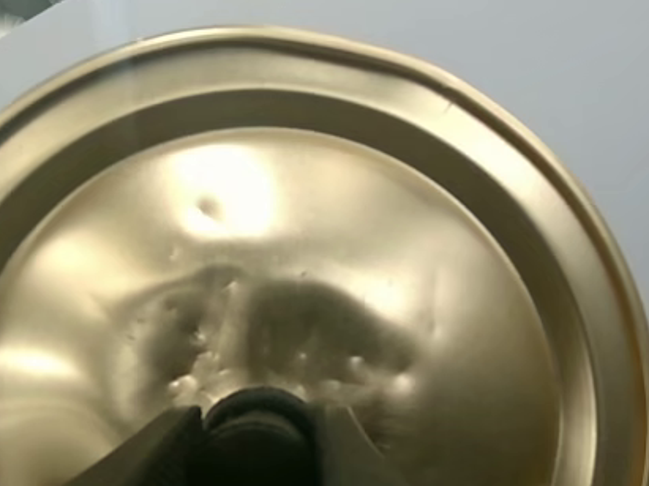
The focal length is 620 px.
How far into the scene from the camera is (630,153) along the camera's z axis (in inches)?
15.73

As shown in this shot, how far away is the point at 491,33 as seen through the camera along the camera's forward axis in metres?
0.401

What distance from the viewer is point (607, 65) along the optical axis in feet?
1.323

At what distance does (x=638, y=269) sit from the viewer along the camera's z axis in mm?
412

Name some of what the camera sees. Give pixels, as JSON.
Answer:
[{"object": "gold lid", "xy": [253, 313]}]

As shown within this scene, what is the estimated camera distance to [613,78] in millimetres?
403

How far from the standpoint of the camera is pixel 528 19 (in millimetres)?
402

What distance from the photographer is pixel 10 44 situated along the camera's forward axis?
0.394 meters
